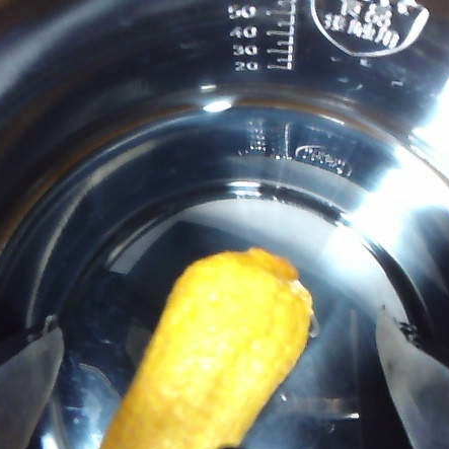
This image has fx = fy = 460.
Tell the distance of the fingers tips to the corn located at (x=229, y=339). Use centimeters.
2.3 cm in a straight line.
